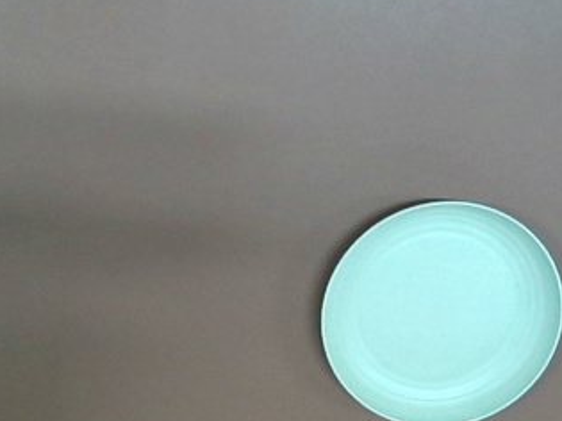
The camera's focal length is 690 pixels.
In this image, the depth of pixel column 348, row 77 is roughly 0.595 meters.
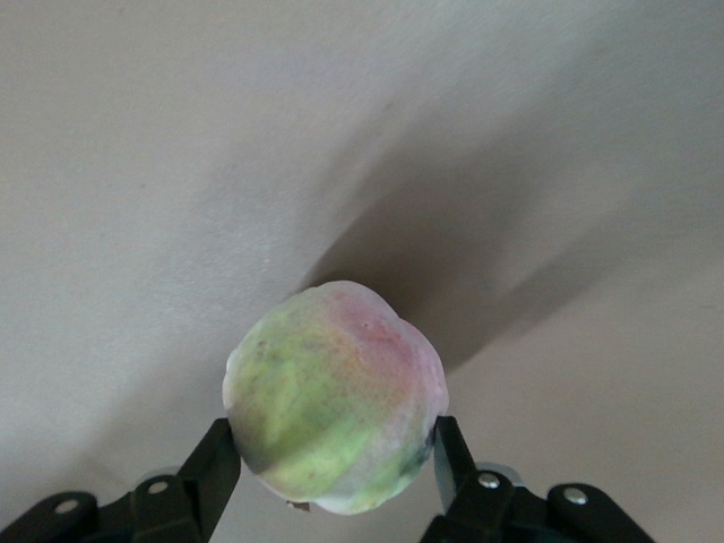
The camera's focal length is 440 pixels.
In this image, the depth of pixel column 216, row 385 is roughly 0.224 meters.
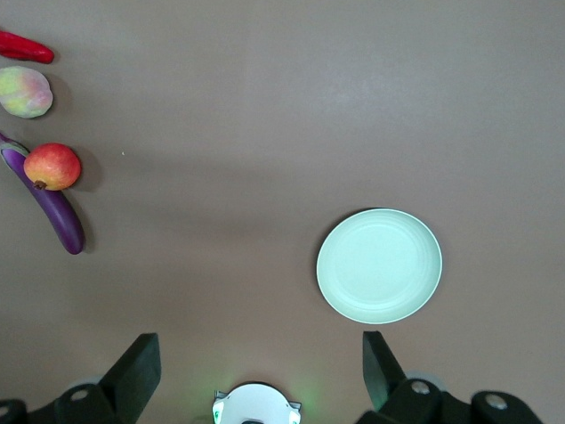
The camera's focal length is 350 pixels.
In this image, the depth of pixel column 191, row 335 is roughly 0.702 meters.
